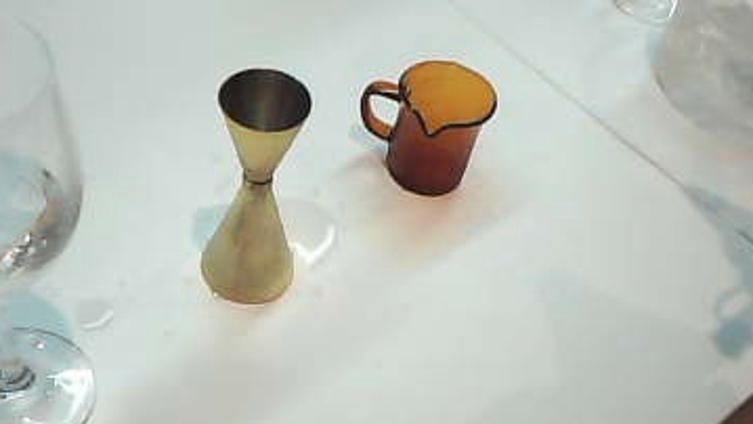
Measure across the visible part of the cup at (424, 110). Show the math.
True size: about 7.5 cm
Opposite edges: (392, 175), (448, 62)
Size in the image = sqrt((448 - 392)^2 + (175 - 62)^2) = 126 px
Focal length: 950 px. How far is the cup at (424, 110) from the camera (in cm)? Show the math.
Depth = focal length * true size / size in the image = 950 * 7.5 / 126 = 56.5 cm
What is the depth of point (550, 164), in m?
0.622
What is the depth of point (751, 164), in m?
0.652
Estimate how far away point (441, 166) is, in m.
0.567
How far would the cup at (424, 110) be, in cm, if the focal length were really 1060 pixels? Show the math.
Depth = focal length * true size / size in the image = 1060 * 7.5 / 126 = 63.1 cm
